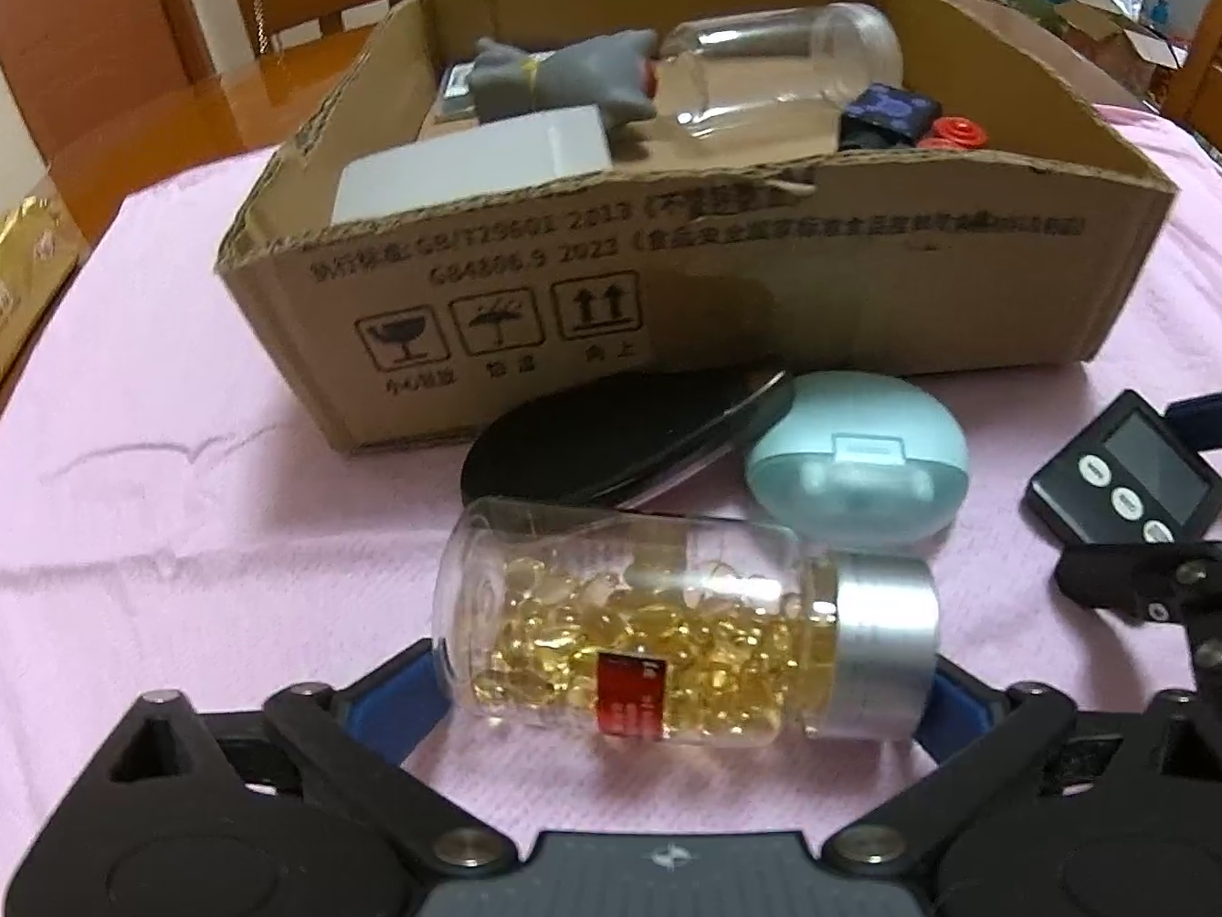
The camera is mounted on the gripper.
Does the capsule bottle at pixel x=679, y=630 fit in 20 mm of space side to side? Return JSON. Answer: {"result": false}
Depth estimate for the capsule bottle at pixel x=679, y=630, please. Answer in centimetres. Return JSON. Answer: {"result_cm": 11.3}
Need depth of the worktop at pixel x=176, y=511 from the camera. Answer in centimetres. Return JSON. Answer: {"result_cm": 17.7}
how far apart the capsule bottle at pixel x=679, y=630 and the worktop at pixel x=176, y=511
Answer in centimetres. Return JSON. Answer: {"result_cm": 17.3}
